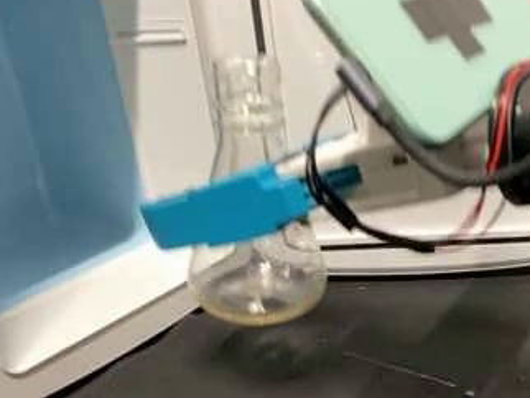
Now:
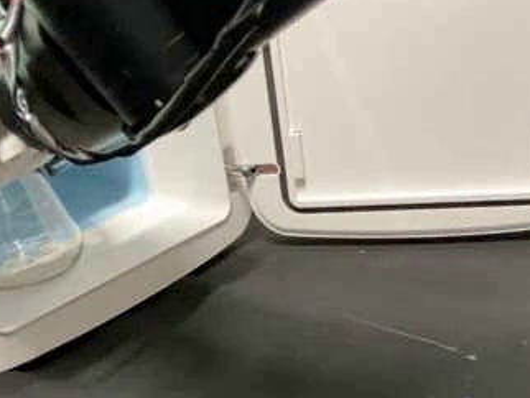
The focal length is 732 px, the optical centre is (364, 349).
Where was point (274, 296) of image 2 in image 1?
[276, 334]
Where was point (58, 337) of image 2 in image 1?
[66, 377]
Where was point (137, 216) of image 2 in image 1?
[143, 256]
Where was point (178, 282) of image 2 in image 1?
[179, 321]
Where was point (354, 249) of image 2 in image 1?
[353, 286]
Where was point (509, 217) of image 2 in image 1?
[503, 254]
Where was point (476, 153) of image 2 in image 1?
[470, 193]
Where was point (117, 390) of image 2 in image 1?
out of view
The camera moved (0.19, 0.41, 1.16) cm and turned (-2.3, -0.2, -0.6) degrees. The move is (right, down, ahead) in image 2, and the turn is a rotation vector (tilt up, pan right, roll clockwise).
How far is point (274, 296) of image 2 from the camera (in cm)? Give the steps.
In image 1: (276, 334)
Lens distortion: small
Corrected for the turn = (276, 334) rotated by (2.3, 0.2, 0.6) degrees = (279, 304)
Parallax in y = 304 - 296 = 8 px, too small to triangulate
Depth by eye ≈ 47.9 cm
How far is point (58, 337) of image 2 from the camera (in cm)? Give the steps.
In image 1: (66, 377)
Lens distortion: small
Corrected for the turn = (66, 377) rotated by (2.3, 0.2, 0.6) degrees = (69, 344)
Parallax in x = 69 - 58 = 11 px
Pixels from centre = 69 - 364 = -295 px
Depth = (focal length × move right - pixels from centre × move ahead) / parallax = (732 × 0.19 - (-295) × 1.16) / 11 = (139.08 - (-342.2)) / 11 = 481.28 / 11 = 43.8 cm
